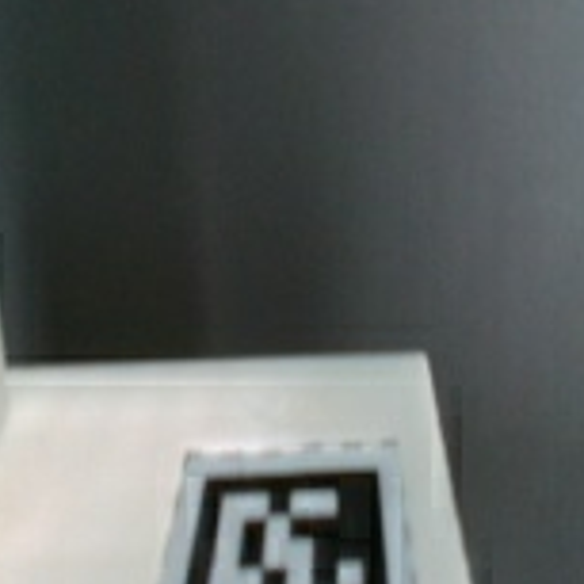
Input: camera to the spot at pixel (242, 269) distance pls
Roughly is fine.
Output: Estimated at 131 mm.
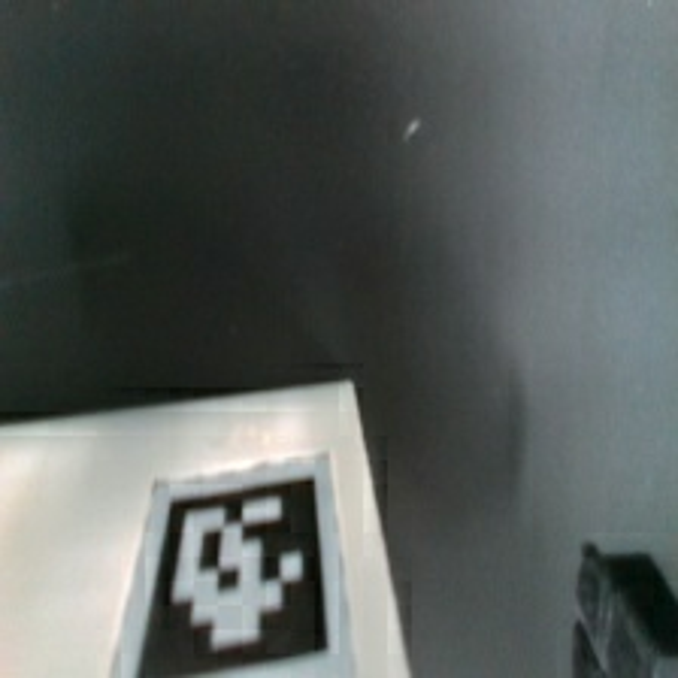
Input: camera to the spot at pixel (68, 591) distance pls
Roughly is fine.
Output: Estimated at 60 mm.
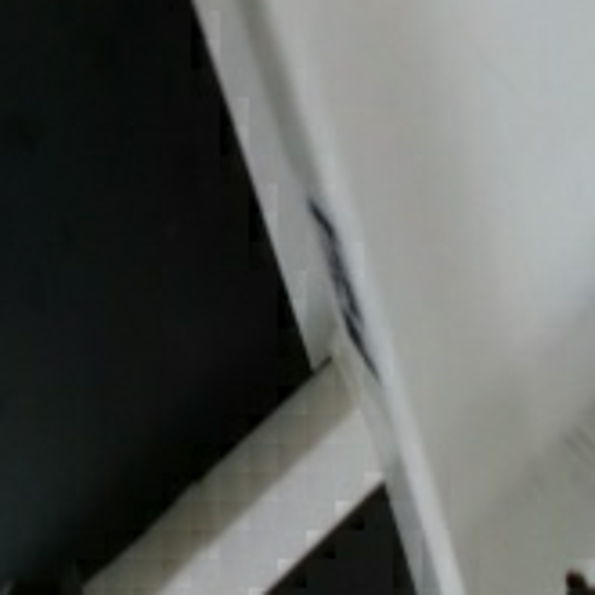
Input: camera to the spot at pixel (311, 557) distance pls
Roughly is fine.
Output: Estimated at 243 mm.
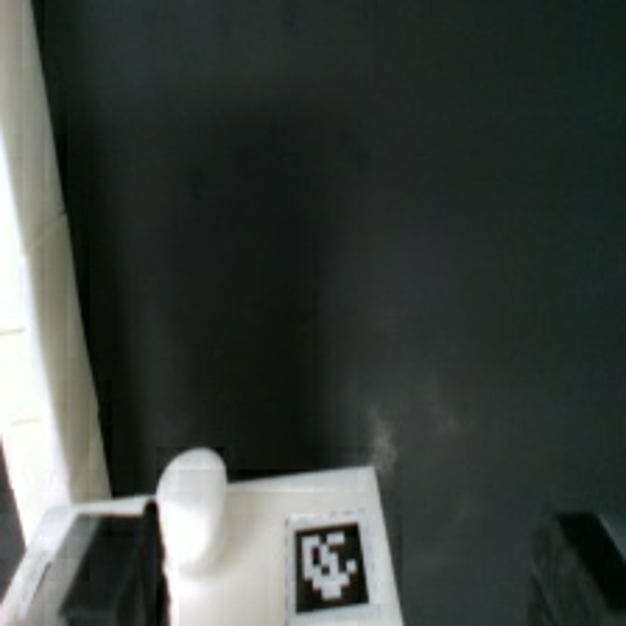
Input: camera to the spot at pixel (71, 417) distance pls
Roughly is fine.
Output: Estimated at 174 mm.
